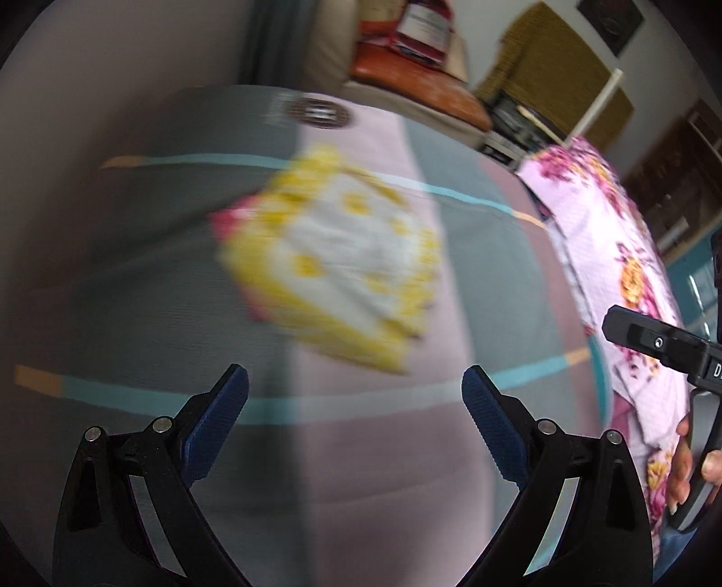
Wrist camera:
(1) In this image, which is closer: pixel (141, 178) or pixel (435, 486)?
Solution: Pixel (435, 486)
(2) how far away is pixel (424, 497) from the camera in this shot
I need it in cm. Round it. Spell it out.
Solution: Fourteen centimetres
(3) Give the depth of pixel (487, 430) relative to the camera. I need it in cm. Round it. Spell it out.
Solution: Eight centimetres
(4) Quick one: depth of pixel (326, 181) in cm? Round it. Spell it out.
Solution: Fifteen centimetres
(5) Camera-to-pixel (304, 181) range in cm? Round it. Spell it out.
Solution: Fourteen centimetres
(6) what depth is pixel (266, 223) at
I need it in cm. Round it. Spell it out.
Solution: Thirteen centimetres
